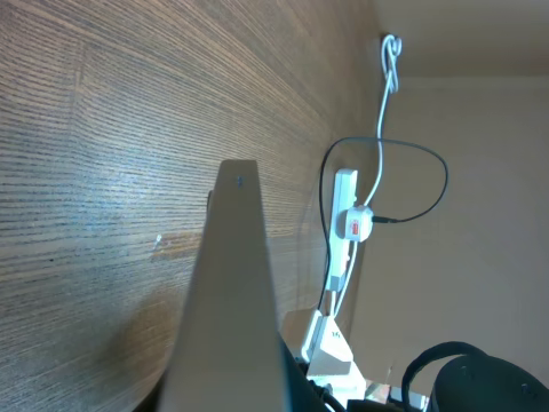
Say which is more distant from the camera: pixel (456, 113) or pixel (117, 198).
pixel (456, 113)
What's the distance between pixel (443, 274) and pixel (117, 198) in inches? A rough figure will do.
36
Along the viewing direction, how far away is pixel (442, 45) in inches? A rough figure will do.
31
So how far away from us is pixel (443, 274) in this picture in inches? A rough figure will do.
37
